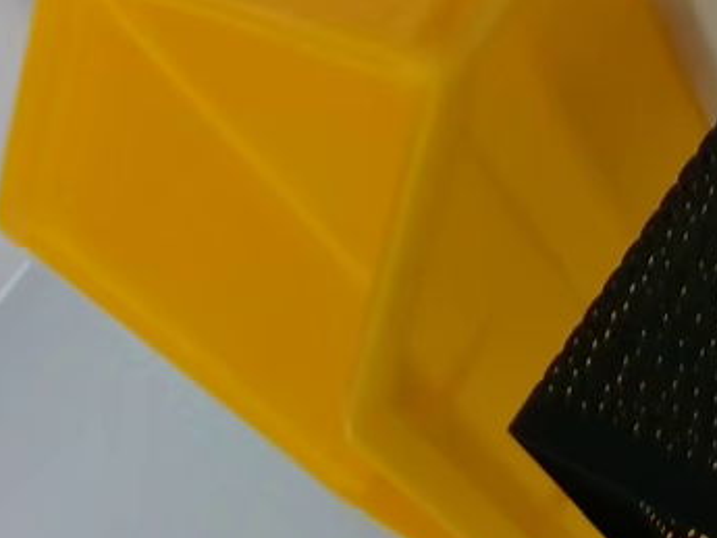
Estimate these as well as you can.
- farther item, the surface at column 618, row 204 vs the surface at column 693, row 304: surface at column 618, row 204
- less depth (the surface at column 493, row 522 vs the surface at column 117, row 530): surface at column 493, row 522
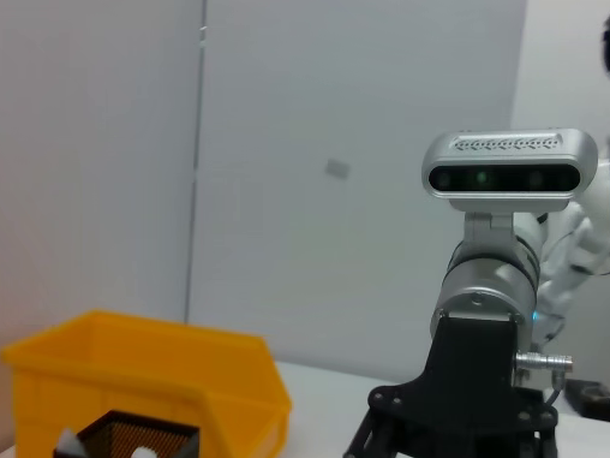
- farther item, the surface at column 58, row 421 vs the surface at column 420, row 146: surface at column 420, row 146
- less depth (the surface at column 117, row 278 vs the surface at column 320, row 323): surface at column 117, row 278
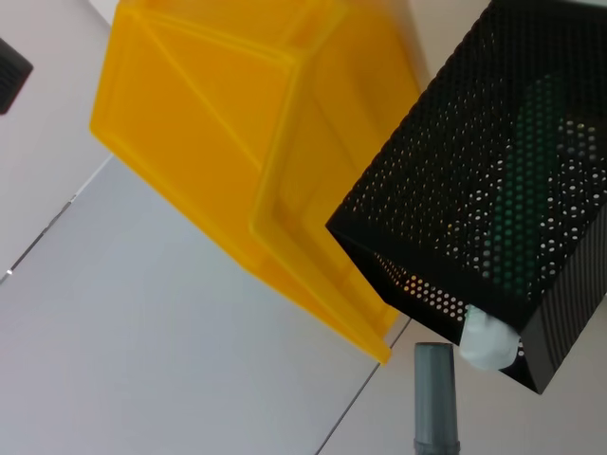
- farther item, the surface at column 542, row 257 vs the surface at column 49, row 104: surface at column 49, row 104
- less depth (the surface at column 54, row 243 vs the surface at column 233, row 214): surface at column 233, row 214
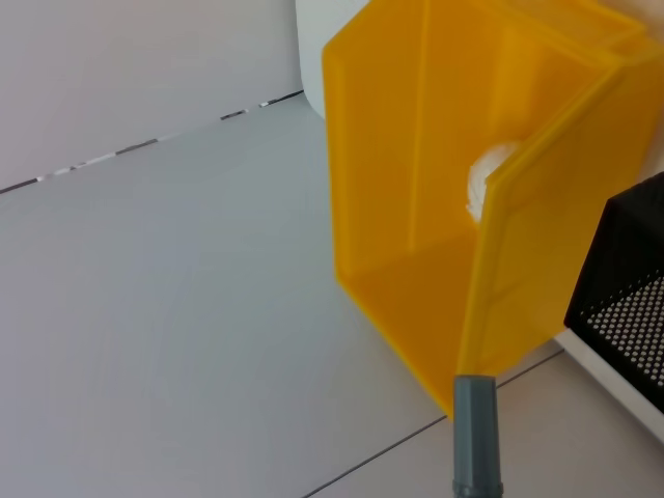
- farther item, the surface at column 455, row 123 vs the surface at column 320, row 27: surface at column 320, row 27
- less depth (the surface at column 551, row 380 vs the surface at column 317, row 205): surface at column 551, row 380
